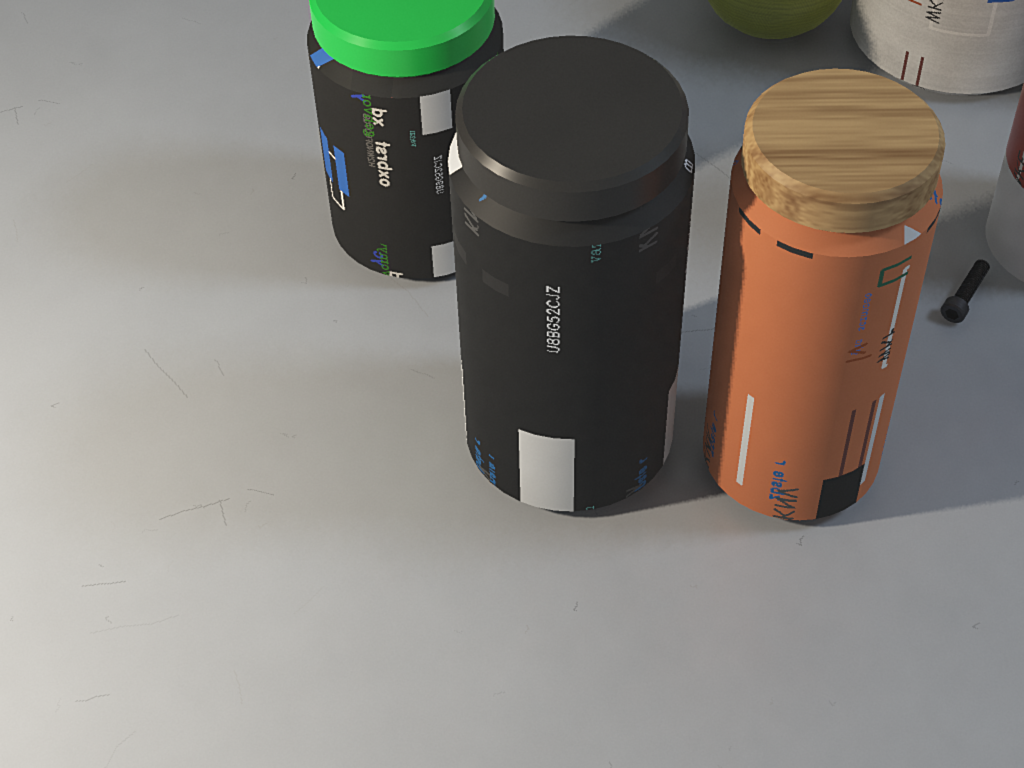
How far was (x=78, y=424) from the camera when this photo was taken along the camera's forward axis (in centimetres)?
61.1

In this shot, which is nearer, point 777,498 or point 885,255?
point 885,255

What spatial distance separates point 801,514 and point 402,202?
7.01 inches

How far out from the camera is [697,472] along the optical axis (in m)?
0.592

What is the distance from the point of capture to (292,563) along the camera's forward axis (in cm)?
57.1

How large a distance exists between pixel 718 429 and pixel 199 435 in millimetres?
182

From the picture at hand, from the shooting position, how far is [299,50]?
74.1 centimetres

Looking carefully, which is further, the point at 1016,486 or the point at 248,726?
the point at 1016,486

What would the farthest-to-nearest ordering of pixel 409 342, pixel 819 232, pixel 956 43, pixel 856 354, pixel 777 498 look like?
pixel 956 43
pixel 409 342
pixel 777 498
pixel 856 354
pixel 819 232

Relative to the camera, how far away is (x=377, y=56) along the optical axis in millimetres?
568

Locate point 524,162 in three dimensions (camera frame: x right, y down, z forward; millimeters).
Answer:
(3, -60, 472)

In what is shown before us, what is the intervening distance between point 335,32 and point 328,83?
0.022 m

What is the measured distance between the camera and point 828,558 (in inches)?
22.38

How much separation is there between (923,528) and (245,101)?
0.331 meters

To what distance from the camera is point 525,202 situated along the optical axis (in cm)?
47.4

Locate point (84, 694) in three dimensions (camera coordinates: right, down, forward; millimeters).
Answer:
(-134, 97, 541)

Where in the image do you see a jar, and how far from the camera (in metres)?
(819, 288), 0.486 metres

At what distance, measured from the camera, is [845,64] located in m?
0.728
